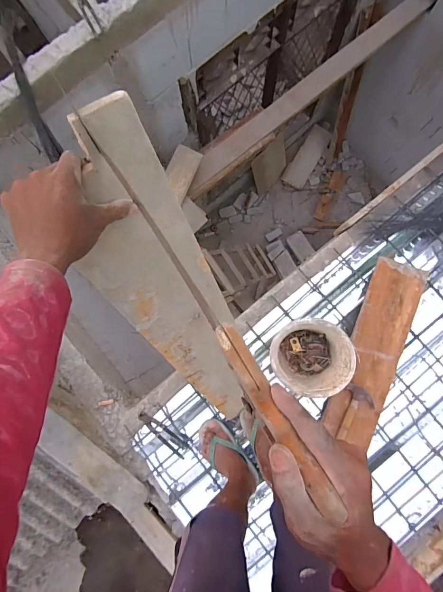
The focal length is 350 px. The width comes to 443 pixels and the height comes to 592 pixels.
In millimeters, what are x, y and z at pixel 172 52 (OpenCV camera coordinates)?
(-250, -1234, 1784)

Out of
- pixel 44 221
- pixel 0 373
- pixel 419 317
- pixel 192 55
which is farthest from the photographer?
pixel 192 55

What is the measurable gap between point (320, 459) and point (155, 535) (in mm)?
1462

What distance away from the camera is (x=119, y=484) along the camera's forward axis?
3.920ft

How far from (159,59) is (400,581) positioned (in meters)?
2.091

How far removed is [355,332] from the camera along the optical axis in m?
1.201

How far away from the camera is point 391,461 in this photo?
1.176 metres

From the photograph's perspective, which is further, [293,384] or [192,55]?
[192,55]

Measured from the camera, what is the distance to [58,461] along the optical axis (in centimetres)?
116.4

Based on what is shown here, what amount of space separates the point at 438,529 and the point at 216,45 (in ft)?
8.024

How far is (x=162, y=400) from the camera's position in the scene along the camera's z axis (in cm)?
127.4

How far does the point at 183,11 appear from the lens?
1.611 m

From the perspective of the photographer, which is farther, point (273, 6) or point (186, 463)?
point (273, 6)

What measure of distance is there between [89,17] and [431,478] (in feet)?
6.958

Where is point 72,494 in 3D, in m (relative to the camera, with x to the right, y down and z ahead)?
(-0.535, 0.712, 1.259)

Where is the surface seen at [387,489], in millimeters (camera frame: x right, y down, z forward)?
(551, 641, 1166)

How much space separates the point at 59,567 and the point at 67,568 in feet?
0.120

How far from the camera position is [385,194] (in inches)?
50.16

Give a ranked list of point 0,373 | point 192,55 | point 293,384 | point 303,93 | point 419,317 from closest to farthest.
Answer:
point 0,373, point 293,384, point 419,317, point 192,55, point 303,93

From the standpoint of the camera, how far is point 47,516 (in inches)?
49.20

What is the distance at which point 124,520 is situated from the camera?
5.027 feet

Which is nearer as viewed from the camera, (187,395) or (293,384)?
(293,384)

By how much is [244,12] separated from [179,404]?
2.056 m
